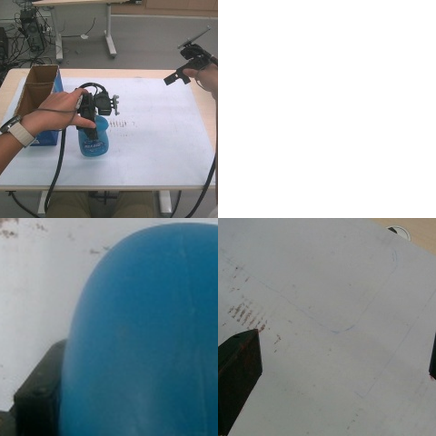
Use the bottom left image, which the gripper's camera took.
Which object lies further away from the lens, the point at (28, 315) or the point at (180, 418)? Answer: Of the point at (28, 315) and the point at (180, 418), the one with the larger depth is the point at (28, 315).
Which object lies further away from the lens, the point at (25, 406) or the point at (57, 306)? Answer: Of the point at (25, 406) and the point at (57, 306), the one with the larger depth is the point at (57, 306).
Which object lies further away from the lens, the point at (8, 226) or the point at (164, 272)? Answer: Of the point at (8, 226) and the point at (164, 272), the one with the larger depth is the point at (8, 226).
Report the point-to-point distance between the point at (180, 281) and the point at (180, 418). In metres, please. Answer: The distance from the point at (180, 281) to the point at (180, 418) is 0.033 m.
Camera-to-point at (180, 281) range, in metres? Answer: The range from the camera to the point at (180, 281) is 0.080 m.
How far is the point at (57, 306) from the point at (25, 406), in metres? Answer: The point at (57, 306) and the point at (25, 406) are 0.204 m apart.
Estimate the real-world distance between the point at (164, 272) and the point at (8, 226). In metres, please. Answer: The actual distance between the point at (164, 272) and the point at (8, 226) is close to 0.221 m.
